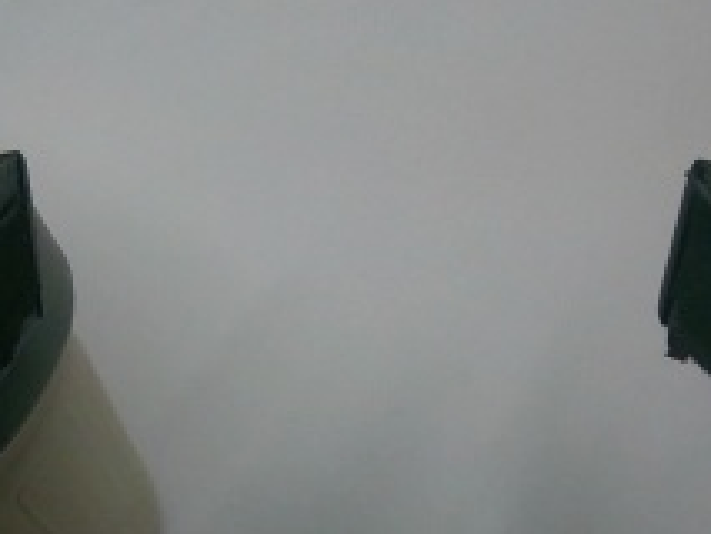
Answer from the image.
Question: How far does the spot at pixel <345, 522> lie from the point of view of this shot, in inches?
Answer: 6.5 in

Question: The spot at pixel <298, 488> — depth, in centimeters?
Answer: 17.3 cm

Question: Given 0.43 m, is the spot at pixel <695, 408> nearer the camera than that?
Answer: yes

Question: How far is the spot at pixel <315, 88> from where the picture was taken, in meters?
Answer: 0.289 m

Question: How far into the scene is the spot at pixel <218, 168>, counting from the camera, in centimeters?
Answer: 26.2 cm

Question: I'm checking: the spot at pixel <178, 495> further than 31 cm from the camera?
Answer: no

